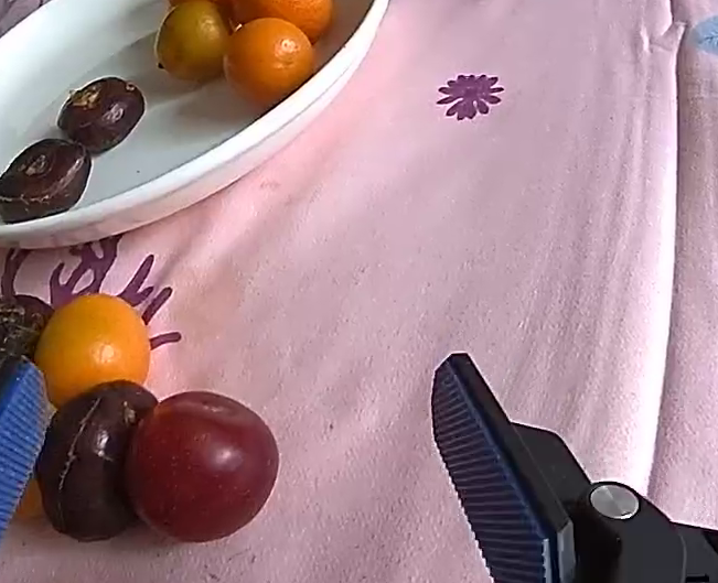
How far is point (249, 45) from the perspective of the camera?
250 mm

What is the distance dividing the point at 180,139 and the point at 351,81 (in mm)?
78

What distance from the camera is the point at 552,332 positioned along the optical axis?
0.601 feet

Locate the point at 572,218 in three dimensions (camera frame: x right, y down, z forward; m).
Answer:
(0.067, -0.021, 0.204)

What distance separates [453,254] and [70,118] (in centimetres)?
18.3

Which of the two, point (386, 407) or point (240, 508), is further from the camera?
point (386, 407)

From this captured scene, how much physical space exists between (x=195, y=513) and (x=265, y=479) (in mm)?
19

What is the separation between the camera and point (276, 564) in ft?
0.54

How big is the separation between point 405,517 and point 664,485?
2.52 inches

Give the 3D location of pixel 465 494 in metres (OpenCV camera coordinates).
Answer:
(0.018, 0.032, 0.105)

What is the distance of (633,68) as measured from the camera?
9.20 inches

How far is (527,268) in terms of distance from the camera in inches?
7.82

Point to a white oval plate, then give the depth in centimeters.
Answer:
[7, 125], 33.5 centimeters

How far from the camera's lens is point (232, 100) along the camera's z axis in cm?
28.5

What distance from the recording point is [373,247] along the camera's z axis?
0.726 feet

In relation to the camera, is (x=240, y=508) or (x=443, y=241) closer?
(x=240, y=508)

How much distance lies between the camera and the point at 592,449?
0.521ft

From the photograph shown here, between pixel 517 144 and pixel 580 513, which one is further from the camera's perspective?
pixel 517 144

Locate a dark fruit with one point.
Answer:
[90,459]
